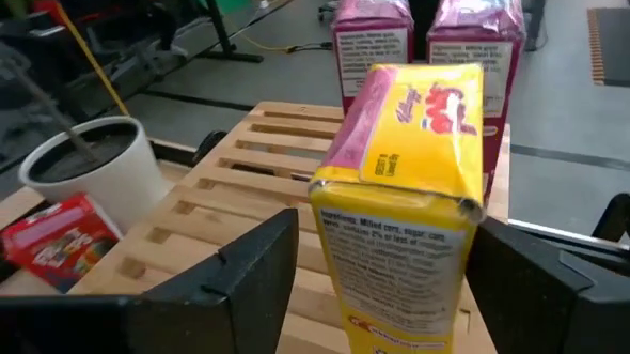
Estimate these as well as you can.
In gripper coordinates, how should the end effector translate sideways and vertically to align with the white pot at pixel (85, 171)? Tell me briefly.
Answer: Shift 31 cm to the left and 9 cm down.
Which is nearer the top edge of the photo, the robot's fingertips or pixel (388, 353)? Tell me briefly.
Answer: The robot's fingertips are nearer the top of the photo than pixel (388, 353).
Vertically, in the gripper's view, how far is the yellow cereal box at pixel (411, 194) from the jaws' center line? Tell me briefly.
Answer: Shift 2 cm up to line up.
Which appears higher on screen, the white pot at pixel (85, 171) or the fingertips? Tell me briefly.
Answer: The white pot at pixel (85, 171) is higher in the image.
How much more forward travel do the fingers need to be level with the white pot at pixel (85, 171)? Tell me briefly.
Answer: Around 27 cm to go.
